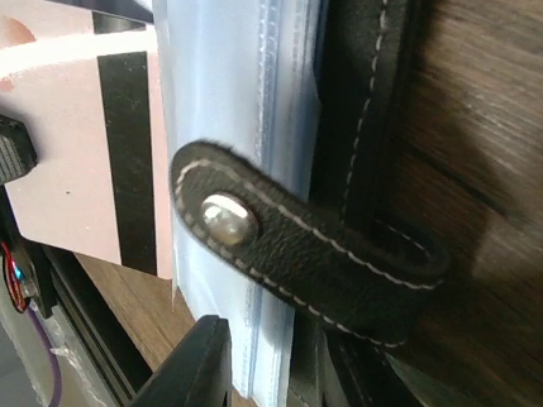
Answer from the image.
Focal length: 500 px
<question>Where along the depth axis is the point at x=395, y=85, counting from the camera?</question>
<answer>67 mm</answer>
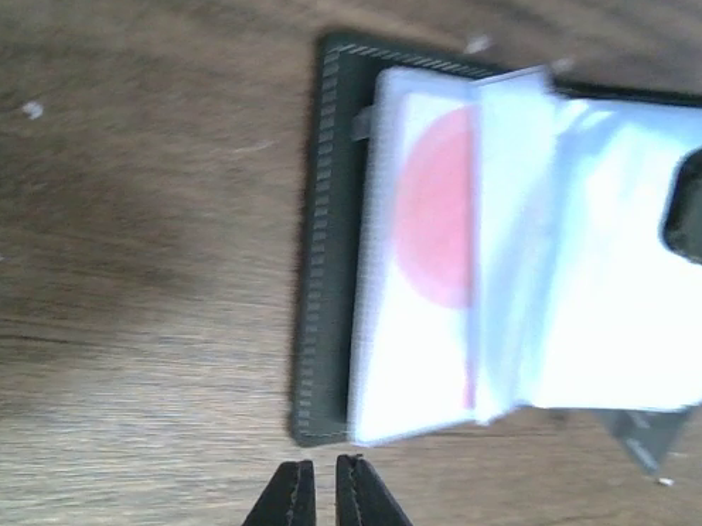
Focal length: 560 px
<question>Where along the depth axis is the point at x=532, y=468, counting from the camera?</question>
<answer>205 mm</answer>
